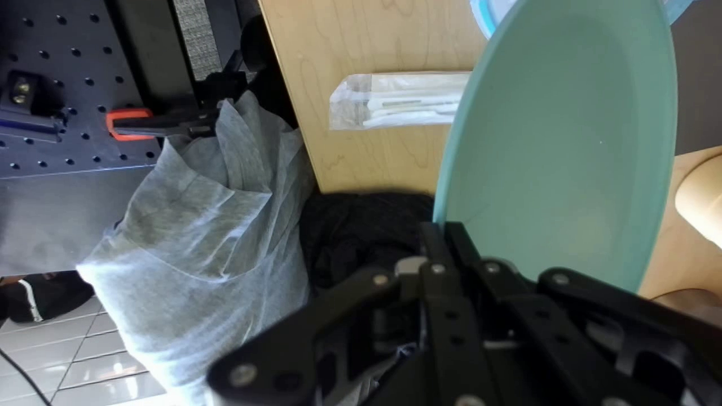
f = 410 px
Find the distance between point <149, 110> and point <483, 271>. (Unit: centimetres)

I'd say 36.6 centimeters.

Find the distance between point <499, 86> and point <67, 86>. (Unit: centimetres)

I'd say 38.0 centimeters.

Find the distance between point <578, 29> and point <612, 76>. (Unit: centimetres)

I'd say 3.6 centimeters.

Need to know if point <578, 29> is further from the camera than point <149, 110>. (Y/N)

N

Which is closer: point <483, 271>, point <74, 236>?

point <483, 271>

